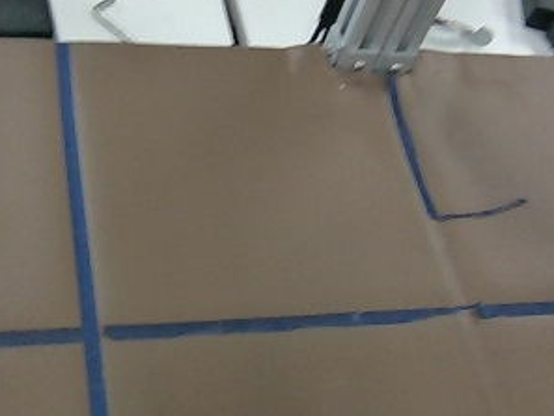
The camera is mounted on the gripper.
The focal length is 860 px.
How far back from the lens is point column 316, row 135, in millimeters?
545

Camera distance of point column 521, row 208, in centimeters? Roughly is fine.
56

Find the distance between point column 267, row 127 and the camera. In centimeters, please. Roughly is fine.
54

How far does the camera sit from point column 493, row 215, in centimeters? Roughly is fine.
55

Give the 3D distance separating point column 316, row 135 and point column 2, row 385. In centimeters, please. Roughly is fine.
24

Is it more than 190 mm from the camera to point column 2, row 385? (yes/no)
yes

